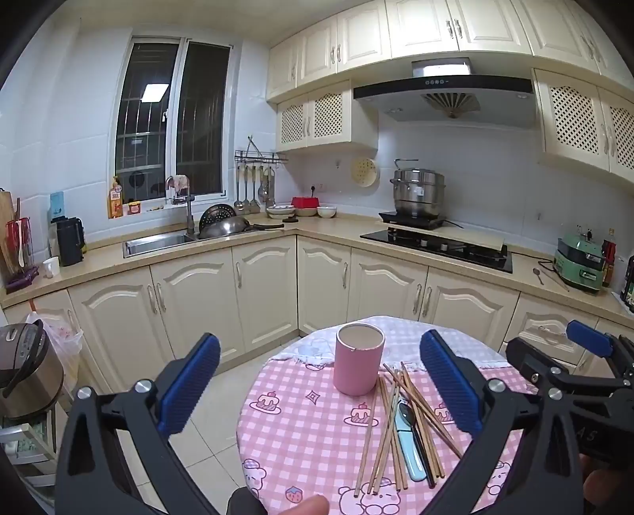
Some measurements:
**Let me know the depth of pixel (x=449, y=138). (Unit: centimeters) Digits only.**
118.6

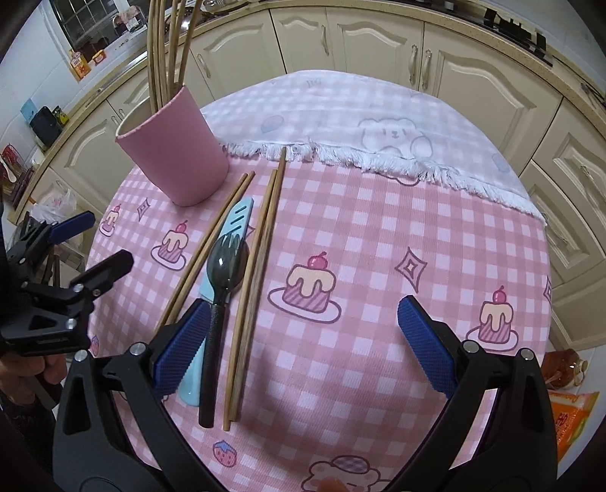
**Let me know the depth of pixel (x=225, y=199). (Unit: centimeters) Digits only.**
22.4

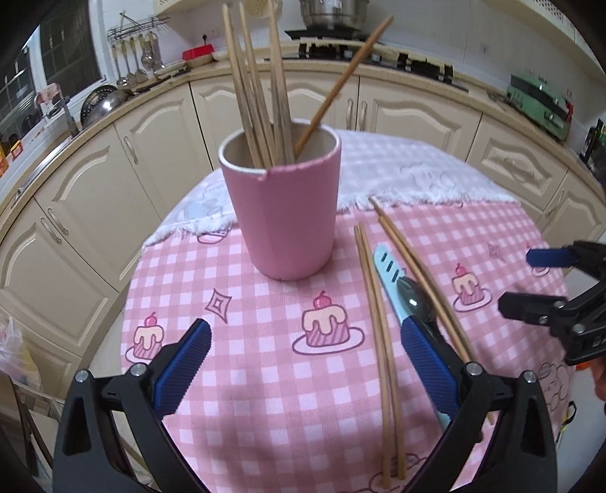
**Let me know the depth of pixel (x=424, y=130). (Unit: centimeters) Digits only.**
60.9

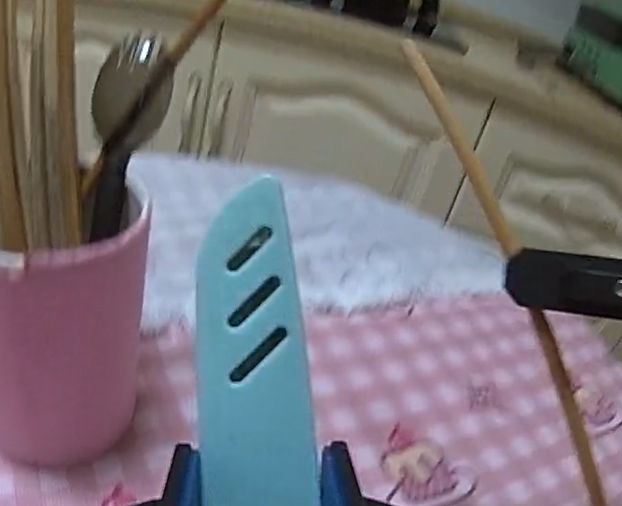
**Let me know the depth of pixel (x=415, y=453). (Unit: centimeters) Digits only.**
27.8

